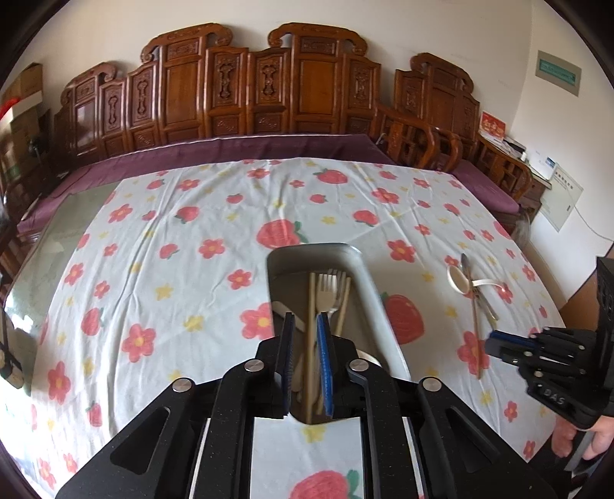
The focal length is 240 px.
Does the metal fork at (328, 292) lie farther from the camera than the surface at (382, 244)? No.
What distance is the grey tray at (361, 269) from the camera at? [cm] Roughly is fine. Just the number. 30
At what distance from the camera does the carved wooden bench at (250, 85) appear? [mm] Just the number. 909
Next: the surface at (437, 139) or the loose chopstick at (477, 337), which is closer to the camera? loose chopstick at (477, 337)
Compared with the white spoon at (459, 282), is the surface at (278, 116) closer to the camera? No.
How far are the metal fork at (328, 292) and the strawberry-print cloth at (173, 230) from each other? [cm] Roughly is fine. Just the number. 30
